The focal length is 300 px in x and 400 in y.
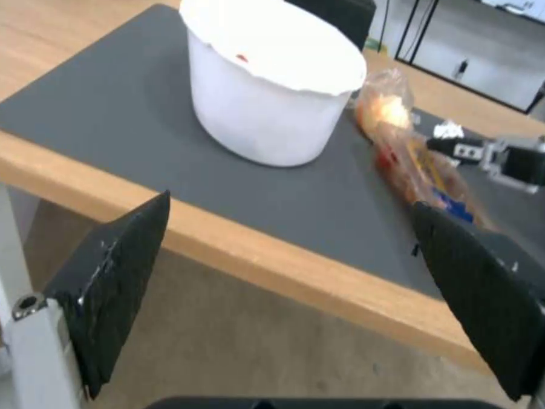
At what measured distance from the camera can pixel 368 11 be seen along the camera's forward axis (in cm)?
61.6

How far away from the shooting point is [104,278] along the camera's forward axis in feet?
0.258

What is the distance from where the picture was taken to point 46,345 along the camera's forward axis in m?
0.061

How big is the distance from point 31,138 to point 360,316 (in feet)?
1.098

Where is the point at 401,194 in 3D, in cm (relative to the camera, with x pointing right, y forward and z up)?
(16.6, 38.3, 1.0)

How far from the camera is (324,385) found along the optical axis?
102.0 cm

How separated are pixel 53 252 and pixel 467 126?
1.323m

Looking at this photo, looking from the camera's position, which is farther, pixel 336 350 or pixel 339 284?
pixel 336 350

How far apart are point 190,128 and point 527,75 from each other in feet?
11.449

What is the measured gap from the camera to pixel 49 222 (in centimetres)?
112.5

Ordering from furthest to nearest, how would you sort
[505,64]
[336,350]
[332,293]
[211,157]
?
[505,64], [336,350], [211,157], [332,293]

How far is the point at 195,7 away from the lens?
0.347 m

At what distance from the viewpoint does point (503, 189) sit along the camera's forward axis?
0.483m

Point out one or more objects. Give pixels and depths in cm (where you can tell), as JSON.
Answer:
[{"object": "crumpled white tissue", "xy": [448, 131]}, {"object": "clear clamshell tray", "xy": [424, 170]}, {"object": "white bowl", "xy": [261, 109], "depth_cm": 29.3}]

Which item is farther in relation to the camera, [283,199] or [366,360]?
[366,360]

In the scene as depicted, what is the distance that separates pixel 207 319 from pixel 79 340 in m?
1.057

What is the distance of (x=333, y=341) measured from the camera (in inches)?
44.74

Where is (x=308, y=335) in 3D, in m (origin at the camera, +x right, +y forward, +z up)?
(0.135, 1.125, -0.375)
